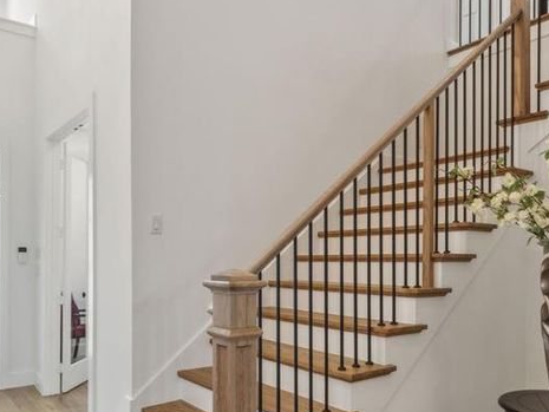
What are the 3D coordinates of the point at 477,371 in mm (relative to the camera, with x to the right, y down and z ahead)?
(1114, 930, 2827)

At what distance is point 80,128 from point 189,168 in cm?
149

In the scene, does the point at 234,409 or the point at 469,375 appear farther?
the point at 469,375

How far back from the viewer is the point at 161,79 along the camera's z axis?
285 centimetres

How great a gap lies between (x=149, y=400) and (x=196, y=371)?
1.05ft

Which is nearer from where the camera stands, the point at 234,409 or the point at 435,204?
the point at 234,409

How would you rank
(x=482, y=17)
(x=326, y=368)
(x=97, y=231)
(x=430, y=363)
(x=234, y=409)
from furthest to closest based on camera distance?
(x=482, y=17) → (x=97, y=231) → (x=430, y=363) → (x=326, y=368) → (x=234, y=409)

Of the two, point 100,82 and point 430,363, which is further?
point 100,82

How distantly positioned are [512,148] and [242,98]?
1745mm

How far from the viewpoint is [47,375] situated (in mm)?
3913

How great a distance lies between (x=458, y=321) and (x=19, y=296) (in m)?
3.64

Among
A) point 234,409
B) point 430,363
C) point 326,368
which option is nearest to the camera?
point 234,409

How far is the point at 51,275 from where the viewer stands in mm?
4027

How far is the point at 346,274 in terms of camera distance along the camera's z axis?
10.5 ft

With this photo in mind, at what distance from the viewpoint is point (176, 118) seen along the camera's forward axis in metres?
2.89

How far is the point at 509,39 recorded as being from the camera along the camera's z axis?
4.37 metres

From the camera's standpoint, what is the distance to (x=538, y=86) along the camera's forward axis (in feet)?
11.1

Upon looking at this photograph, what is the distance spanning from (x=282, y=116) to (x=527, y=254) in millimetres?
1772

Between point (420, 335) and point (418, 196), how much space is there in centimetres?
97

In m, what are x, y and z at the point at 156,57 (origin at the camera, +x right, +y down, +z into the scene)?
(-0.69, -0.84, 2.85)

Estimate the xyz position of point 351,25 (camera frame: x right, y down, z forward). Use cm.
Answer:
(56, -136, 404)

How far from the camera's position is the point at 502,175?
10.3ft

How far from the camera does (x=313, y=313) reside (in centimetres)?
291
